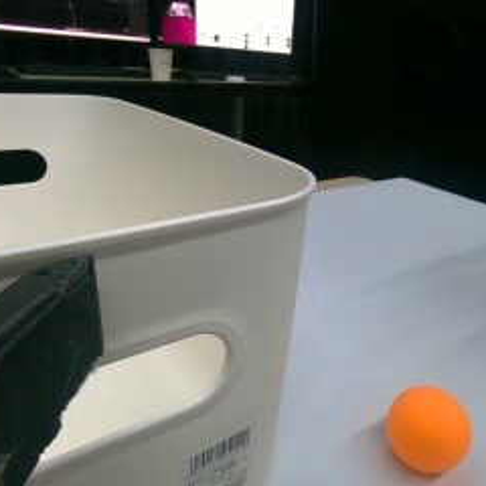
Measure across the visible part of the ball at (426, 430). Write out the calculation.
True span: about 4.1 cm
Edges: (385, 430), (472, 430)
Apparent span = 472 - 385 = 87 px
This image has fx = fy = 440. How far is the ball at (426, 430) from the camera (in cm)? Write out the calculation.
Distance = focal length * true span / apparent span = 440 * 4.1 / 87 = 20.7 cm
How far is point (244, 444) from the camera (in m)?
0.172
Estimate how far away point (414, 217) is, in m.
0.557
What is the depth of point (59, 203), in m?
0.332
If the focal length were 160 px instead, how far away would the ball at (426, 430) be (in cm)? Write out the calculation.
Distance = focal length * true span / apparent span = 160 * 4.1 / 87 = 7.5 cm
